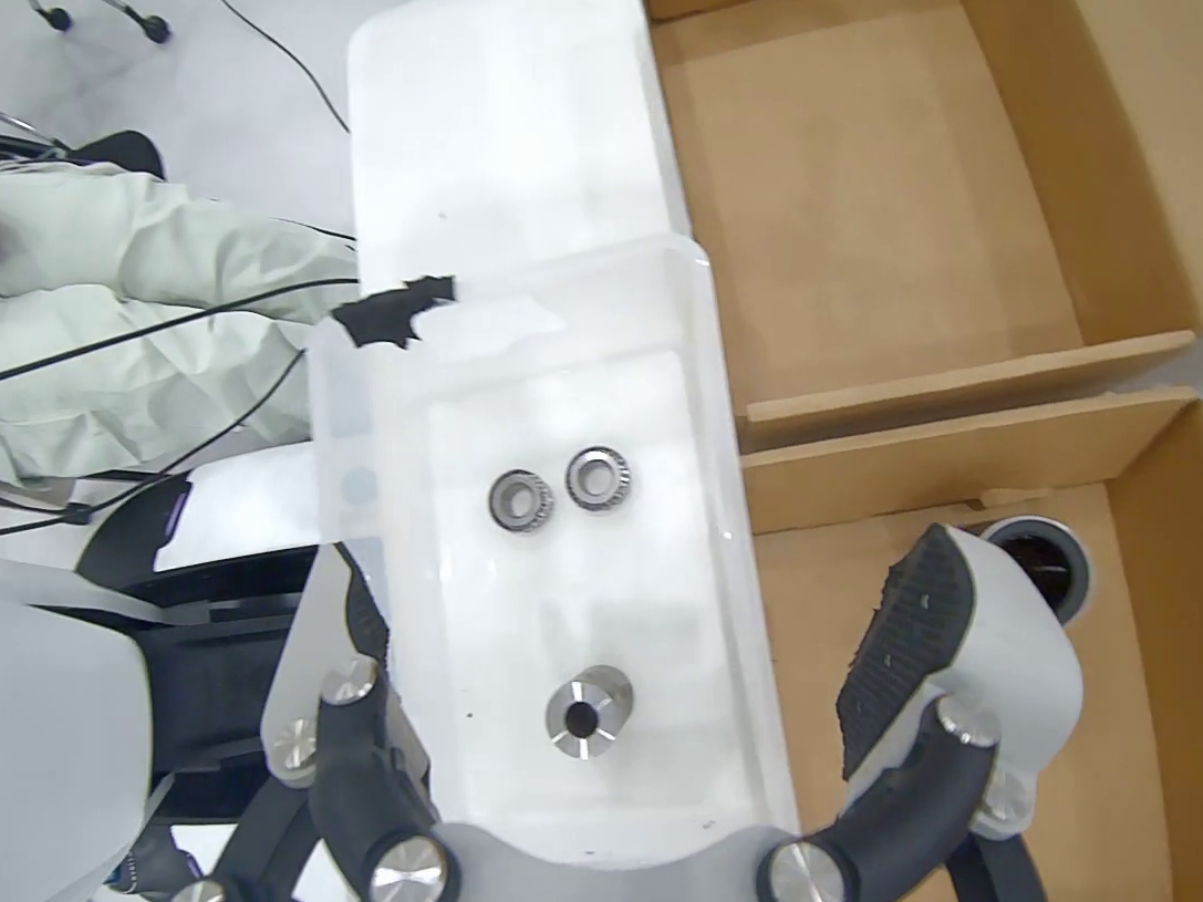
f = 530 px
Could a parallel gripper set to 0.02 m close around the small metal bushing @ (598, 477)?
No
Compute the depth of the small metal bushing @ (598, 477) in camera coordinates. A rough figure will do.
32 cm
